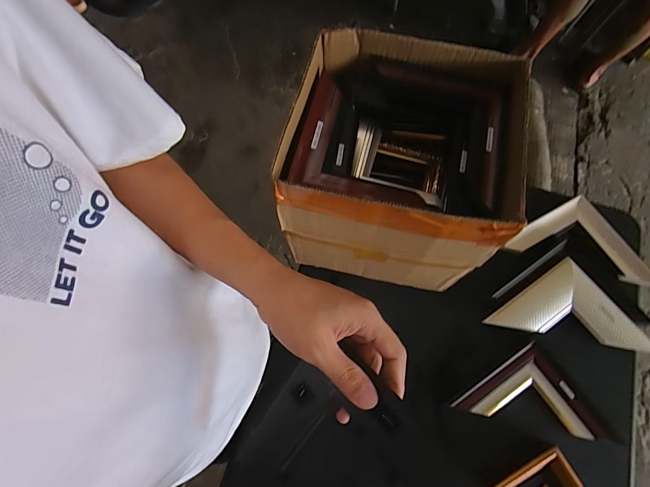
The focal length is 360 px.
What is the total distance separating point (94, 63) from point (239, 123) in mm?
1498

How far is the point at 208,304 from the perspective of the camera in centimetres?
37.4

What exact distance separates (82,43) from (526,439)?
734mm

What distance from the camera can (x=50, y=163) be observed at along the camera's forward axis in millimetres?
200

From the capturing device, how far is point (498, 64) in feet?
1.54

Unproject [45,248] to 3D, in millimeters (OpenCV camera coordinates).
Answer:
(-163, 3, 207)

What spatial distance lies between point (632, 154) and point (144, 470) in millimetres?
2034

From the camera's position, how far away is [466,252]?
0.45 m

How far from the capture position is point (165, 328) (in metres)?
0.31

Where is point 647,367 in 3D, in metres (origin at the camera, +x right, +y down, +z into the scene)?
(1.133, 0.437, 1.249)

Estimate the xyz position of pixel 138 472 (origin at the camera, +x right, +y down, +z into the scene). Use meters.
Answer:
(-0.158, 0.193, 0.300)

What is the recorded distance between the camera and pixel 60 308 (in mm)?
217

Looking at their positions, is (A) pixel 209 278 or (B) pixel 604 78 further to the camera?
(B) pixel 604 78

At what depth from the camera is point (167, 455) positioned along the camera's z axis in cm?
33.8

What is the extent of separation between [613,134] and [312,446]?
6.091 ft

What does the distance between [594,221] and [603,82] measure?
1490 mm

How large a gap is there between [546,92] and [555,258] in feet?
4.59

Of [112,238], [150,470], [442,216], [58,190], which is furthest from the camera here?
[442,216]

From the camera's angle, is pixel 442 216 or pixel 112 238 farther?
pixel 442 216

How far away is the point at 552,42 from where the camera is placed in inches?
69.62

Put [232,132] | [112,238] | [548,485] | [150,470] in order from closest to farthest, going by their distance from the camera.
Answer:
[112,238] → [150,470] → [548,485] → [232,132]

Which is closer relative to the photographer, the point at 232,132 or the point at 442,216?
the point at 442,216

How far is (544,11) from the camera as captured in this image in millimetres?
1580
